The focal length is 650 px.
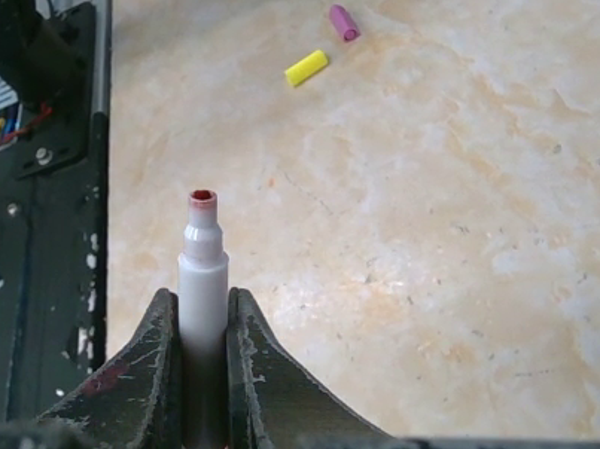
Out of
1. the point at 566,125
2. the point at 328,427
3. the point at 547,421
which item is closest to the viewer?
the point at 328,427

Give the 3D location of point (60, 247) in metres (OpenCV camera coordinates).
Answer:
(-0.178, 0.017, 0.459)

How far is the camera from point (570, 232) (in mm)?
343

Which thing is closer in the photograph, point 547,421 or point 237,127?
point 547,421

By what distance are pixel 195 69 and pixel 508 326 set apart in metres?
0.31

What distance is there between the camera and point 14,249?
470 millimetres

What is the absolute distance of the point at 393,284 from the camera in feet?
1.19

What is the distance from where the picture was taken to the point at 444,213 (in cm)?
37.3

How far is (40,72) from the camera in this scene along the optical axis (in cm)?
50.7

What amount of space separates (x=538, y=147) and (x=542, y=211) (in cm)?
4.2

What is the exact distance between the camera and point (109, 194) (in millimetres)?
473

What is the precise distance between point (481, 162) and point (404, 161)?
1.76 inches

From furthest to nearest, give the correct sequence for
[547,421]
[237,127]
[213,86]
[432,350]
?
[213,86], [237,127], [432,350], [547,421]

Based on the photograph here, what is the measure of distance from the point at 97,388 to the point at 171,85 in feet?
1.48

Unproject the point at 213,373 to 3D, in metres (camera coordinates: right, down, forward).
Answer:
(-0.016, 0.027, 0.117)

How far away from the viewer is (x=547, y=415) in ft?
1.00

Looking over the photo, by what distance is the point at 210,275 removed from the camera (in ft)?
0.36

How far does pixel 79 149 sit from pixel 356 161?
0.23 metres

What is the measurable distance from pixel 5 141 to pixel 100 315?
217 millimetres

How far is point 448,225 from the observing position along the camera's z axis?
0.37 m

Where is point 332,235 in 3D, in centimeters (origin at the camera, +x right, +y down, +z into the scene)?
(1.8, 0.7, 39.1)

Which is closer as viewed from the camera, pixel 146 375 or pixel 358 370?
pixel 146 375

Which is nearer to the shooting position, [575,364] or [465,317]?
[575,364]
